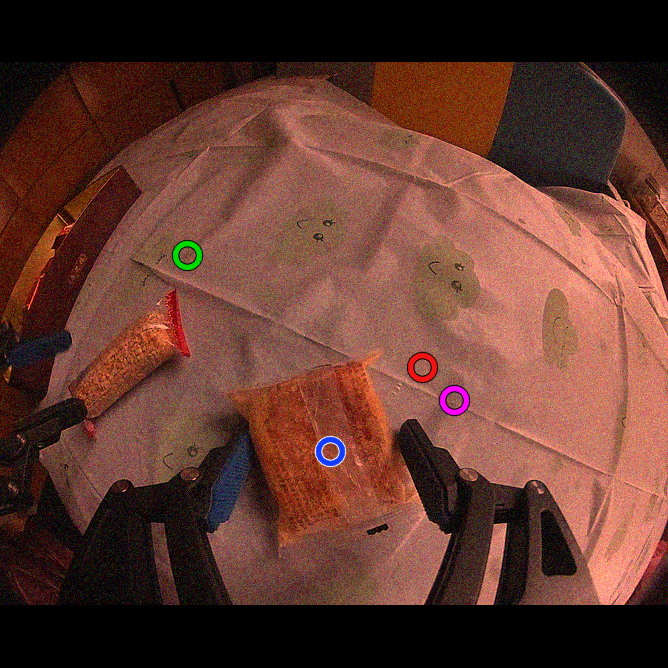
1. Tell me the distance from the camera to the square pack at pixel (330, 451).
9.7 centimeters
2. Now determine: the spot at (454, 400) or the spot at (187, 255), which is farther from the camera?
the spot at (187, 255)
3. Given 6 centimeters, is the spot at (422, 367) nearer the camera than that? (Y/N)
N
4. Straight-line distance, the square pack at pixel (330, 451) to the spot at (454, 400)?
7.0 centimeters
